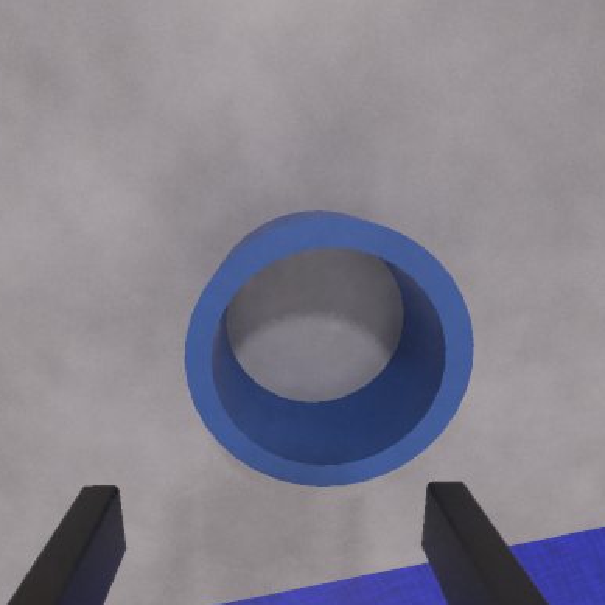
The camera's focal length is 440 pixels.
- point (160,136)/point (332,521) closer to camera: Point (160,136).
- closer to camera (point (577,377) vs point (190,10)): Point (190,10).
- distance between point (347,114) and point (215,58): 0.053 meters.
